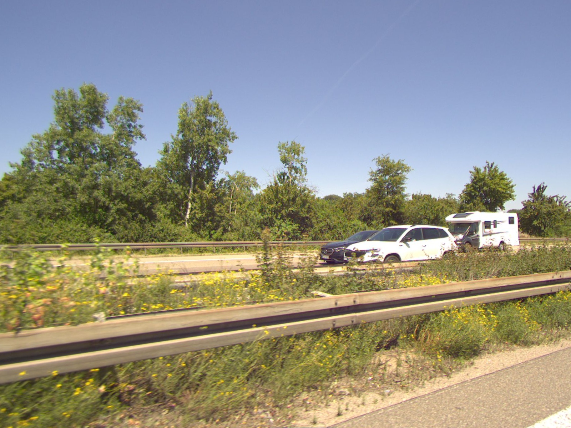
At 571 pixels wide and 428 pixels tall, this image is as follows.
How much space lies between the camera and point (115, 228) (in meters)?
22.2

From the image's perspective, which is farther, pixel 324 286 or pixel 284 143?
pixel 284 143

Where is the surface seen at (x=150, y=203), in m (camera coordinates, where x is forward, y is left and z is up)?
(23.90, 8.85, 0.69)

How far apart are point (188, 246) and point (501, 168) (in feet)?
118

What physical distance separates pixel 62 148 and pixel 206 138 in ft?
28.7

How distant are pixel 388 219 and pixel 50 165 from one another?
26.6 m

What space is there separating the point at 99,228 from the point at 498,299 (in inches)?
909

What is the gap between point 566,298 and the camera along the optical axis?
500 centimetres

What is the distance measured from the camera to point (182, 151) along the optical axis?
2559cm

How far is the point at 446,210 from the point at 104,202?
101 ft

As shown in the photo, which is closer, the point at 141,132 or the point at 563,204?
the point at 141,132

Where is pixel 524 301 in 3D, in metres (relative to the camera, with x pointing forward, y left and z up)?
(5.18, -3.68, -1.31)

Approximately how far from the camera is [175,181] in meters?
26.6

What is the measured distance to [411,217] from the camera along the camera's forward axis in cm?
3558

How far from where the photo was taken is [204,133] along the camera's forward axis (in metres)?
24.9

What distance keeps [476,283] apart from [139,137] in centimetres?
2582

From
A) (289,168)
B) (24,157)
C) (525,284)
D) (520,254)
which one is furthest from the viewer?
(289,168)

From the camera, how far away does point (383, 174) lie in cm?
3334

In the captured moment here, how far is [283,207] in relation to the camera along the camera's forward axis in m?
27.6

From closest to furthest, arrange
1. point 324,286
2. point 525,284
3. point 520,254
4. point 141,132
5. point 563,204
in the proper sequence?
point 324,286 < point 525,284 < point 520,254 < point 141,132 < point 563,204

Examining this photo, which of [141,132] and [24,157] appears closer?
[24,157]

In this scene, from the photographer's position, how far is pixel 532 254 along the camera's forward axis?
6.80 meters

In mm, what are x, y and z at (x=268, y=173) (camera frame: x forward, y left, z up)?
(32160, 1462, 3504)
